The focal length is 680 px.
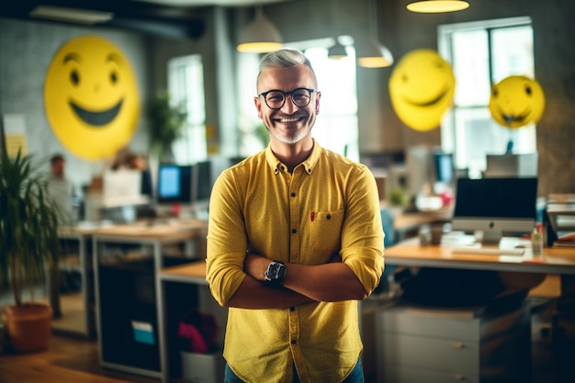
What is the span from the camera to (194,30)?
11195mm

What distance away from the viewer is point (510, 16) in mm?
9031

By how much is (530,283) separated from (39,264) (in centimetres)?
350

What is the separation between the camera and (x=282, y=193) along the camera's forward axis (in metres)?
1.92

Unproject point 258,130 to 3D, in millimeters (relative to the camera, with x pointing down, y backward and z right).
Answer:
(-977, -10969, -466)

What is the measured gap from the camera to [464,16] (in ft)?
30.9

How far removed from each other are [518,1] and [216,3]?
4707 mm

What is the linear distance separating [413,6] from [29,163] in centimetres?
322

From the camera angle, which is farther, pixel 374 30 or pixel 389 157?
pixel 374 30

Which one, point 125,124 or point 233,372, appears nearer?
point 233,372

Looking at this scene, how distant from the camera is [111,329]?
4.85 metres

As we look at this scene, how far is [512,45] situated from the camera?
938cm

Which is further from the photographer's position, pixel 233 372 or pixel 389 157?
pixel 389 157

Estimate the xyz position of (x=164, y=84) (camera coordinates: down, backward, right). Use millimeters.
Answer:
(-1898, -12023, -2165)

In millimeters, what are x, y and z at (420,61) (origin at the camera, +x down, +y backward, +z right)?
(-1224, -6391, 1246)

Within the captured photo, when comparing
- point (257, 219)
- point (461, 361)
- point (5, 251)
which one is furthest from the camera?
point (5, 251)

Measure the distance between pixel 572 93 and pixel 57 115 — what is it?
287 inches

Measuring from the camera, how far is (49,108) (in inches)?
400

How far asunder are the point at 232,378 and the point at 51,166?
22.4 feet

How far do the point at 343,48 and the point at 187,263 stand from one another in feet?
9.00

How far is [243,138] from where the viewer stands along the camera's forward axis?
37.1 feet

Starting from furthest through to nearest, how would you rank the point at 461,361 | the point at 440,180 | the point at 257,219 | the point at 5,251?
the point at 440,180 → the point at 5,251 → the point at 461,361 → the point at 257,219

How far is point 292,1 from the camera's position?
1088cm
